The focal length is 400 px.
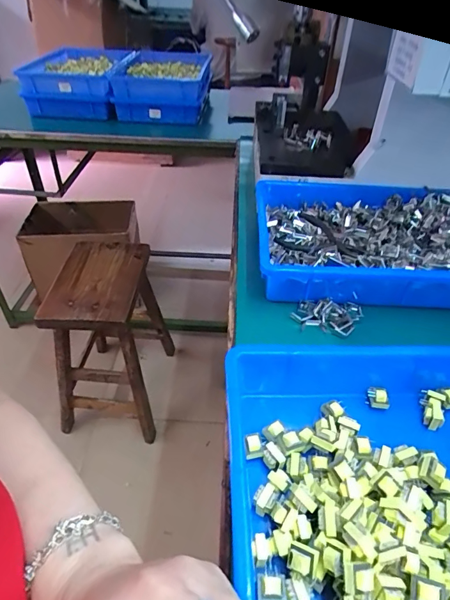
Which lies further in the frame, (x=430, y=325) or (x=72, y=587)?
(x=430, y=325)

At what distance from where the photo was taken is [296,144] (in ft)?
2.234

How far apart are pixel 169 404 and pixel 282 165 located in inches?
33.61

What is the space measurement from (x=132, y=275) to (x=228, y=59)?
1.576m

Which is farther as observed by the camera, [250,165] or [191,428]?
[191,428]

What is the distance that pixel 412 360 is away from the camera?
38.6 cm

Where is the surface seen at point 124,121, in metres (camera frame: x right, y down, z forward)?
(-0.258, -0.459, 1.030)

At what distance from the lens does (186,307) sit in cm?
156.1

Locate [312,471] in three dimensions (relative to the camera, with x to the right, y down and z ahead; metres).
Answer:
(0.074, 0.144, 0.336)

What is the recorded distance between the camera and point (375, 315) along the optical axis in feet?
1.722

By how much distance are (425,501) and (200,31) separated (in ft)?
9.133

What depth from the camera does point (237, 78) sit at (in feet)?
6.914

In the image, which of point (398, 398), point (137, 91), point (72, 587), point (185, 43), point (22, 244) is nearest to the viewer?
point (72, 587)

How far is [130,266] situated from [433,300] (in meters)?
0.738

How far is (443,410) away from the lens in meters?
0.384

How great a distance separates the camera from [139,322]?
1270 millimetres

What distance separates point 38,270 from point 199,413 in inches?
28.34

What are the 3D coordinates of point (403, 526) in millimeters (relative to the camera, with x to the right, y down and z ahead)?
(128, 163, 287)

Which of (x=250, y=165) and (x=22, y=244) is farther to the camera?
(x=22, y=244)

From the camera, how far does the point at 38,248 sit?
1.326 metres

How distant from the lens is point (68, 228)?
1.496 m

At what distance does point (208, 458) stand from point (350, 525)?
902 mm

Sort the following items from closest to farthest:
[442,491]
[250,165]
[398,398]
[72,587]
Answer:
[72,587], [442,491], [398,398], [250,165]
